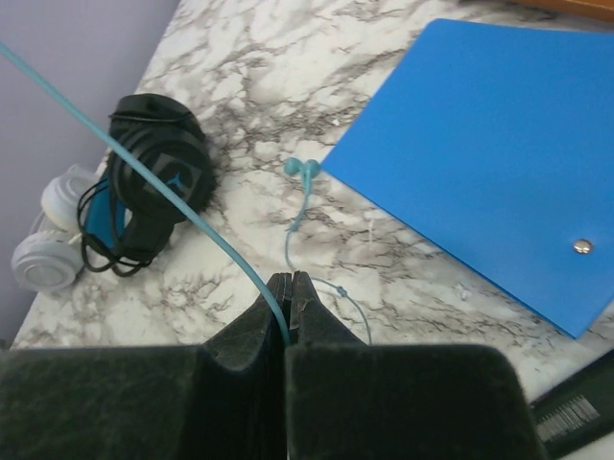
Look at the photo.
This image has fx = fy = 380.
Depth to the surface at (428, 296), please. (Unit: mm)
245 mm.
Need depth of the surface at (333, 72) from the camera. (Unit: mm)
375 mm.
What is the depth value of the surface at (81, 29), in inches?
24.2 in.
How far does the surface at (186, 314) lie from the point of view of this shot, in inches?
14.6 in.
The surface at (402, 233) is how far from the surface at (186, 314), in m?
0.228 m.
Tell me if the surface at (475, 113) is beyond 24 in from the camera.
Nope.
